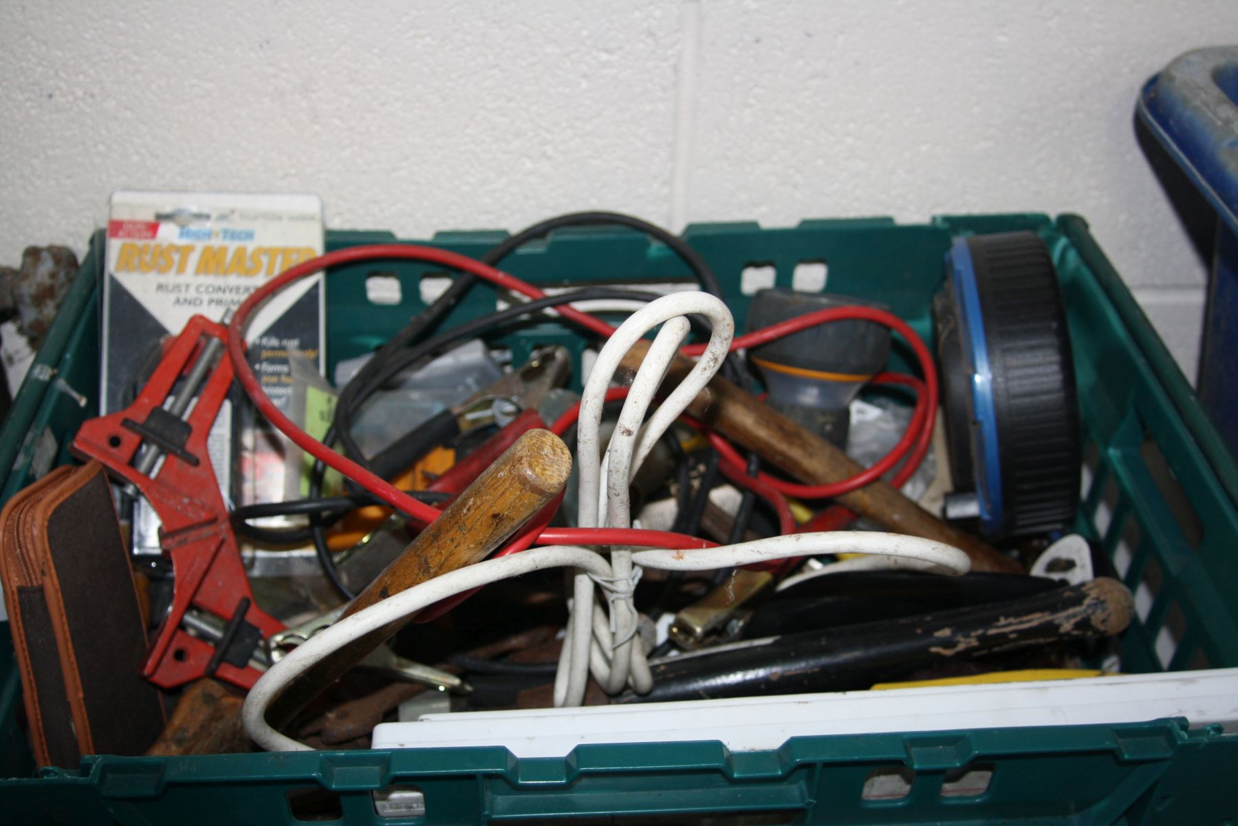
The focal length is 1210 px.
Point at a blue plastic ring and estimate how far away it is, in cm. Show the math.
Location: (979, 387)
Edge pixels: (959, 238), (994, 530)
Apparent span = √((994 - 959)² + (530 - 238)²) = 294 px
Physical span ≈ 13.9 cm
Distance from the camera = focal length · physical span / apparent span = 1210 · 13.9 / 294 = 57.2 cm
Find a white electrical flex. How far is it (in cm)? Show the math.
Location: (604, 505)
Edge pixels: (253, 733), (931, 540)
Apparent span = √((931 - 253)² + (733 - 540)²) = 705 px
Physical span ≈ 25.7 cm
Distance from the camera = focal length · physical span / apparent span = 1210 · 25.7 / 705 = 44.1 cm
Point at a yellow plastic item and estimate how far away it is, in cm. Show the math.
Location: (1002, 679)
Edge pixels: (871, 689), (1103, 672)
Apparent span = √((1103 - 871)² + (689 - 672)²) = 233 px
Physical span ≈ 9.8 cm
Distance from the camera = focal length · physical span / apparent span = 1210 · 9.8 / 233 = 50.9 cm
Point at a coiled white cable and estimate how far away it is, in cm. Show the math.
Location: (549, 561)
Edge pixels: (252, 690), (959, 551)
Apparent span = √((959 - 252)² + (690 - 551)²) = 721 px
Physical span ≈ 26.0 cm
Distance from the camera = focal length · physical span / apparent span = 1210 · 26.0 / 721 = 43.6 cm
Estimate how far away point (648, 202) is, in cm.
66.4
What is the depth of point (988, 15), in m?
0.614
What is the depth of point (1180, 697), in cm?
45.8
